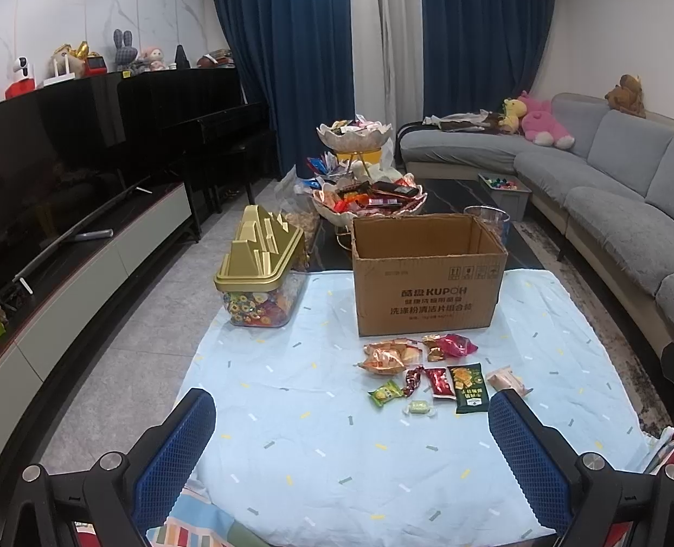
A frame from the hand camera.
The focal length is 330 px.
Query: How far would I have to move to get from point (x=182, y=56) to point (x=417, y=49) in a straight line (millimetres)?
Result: 1821mm
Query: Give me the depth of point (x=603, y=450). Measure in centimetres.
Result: 29.3cm
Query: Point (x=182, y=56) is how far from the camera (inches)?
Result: 68.9in
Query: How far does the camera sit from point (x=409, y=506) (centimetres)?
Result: 29.7cm
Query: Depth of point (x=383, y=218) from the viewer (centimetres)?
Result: 58.4cm
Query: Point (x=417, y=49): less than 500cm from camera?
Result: yes
